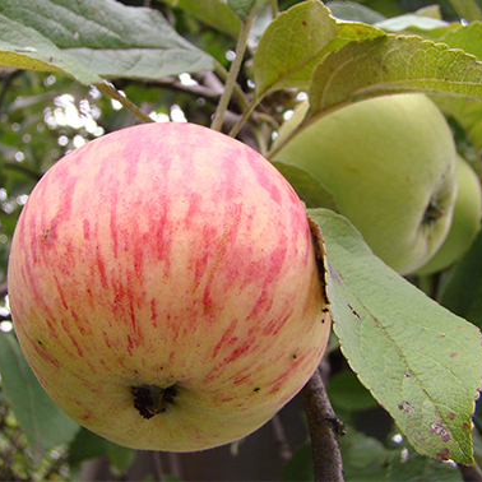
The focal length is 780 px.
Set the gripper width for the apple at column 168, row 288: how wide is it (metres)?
~0.070 m

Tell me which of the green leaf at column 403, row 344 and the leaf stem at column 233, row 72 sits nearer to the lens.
the green leaf

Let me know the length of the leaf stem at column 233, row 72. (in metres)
~0.034 m

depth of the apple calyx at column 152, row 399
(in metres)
~0.175 m

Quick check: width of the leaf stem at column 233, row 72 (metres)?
~0.002 m

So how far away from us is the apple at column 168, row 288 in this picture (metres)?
~0.158 m

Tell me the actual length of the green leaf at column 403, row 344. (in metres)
~0.065 m

